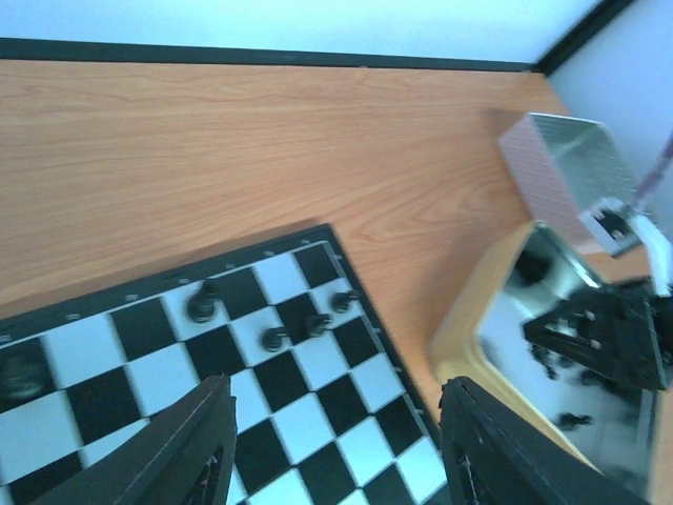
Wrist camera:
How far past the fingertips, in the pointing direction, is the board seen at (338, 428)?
Measured along the approach axis, the fingertips are short of the board by 121 millimeters.
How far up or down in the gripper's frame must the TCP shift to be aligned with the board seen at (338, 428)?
For the arm to point straight at the board seen at (338, 428), its up/down shift in gripper coordinates is 141 millimeters down.
